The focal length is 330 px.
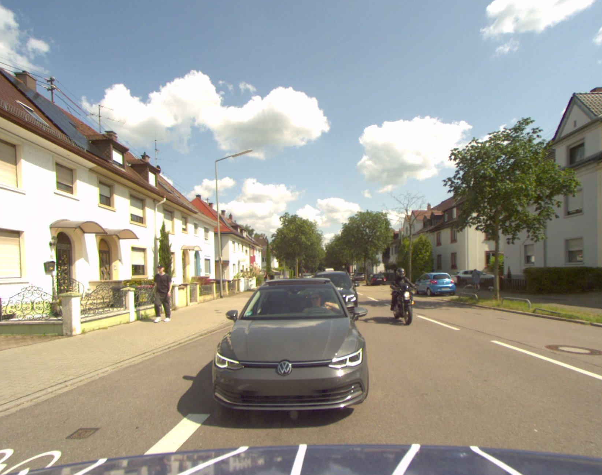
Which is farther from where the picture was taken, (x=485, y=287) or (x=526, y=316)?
(x=485, y=287)

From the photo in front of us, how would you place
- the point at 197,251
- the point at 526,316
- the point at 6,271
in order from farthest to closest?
the point at 197,251 → the point at 526,316 → the point at 6,271

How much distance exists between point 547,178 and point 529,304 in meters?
5.56

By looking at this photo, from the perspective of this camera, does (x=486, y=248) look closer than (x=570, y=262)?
No

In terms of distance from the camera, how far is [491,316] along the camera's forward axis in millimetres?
11753

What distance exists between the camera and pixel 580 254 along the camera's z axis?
21097 mm

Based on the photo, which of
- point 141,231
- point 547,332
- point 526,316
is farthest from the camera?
point 141,231

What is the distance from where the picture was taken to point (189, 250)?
24.5 metres

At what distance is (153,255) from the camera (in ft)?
66.2

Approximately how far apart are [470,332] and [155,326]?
348 inches

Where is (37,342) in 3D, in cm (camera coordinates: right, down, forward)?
(-616, 247, 760)

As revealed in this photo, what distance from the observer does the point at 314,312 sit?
5.23 m

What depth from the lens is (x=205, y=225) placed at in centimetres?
3044

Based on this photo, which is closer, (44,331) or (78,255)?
(44,331)

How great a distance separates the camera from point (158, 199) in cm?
2073

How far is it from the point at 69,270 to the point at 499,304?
17.9 m

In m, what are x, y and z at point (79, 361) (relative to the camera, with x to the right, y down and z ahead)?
(-4.28, 2.39, 6.21)

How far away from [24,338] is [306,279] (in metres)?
41.5

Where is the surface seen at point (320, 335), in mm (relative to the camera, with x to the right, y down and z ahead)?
(227, 1179, 3884)

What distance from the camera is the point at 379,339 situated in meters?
7.90

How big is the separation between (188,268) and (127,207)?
30.2 feet

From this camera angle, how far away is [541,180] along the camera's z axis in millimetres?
14231

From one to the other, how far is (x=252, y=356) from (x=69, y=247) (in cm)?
1355
